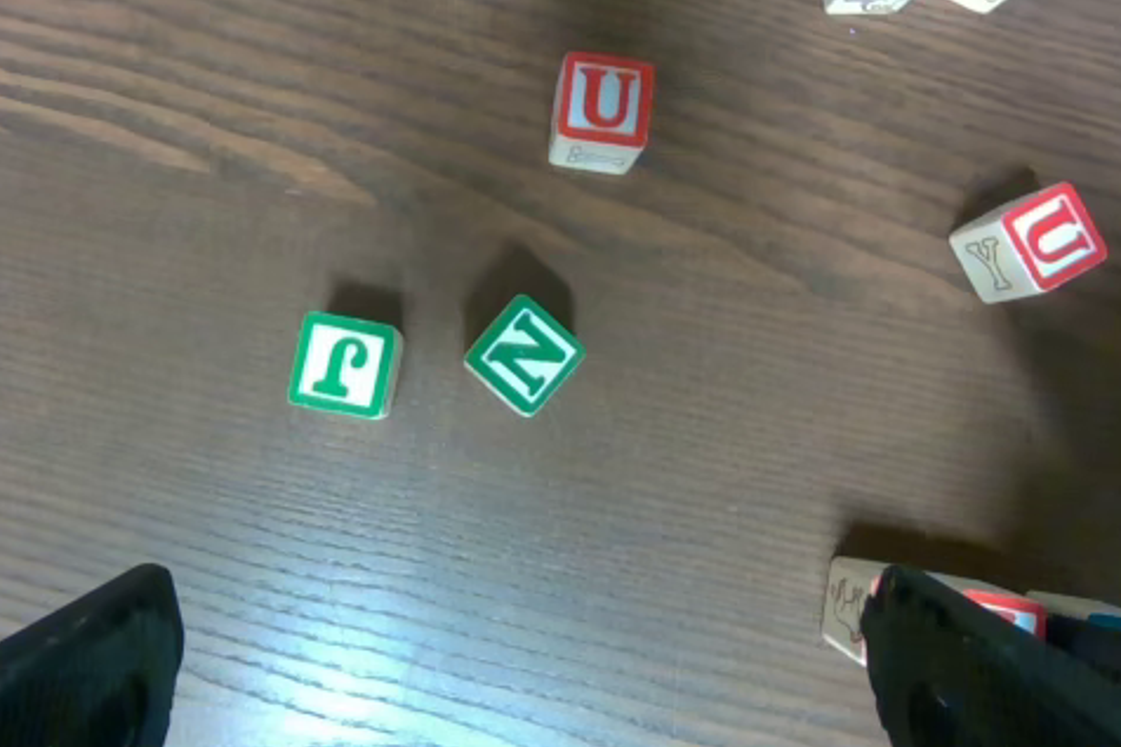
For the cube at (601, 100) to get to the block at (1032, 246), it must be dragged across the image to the right.
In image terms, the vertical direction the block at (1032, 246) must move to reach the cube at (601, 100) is up.
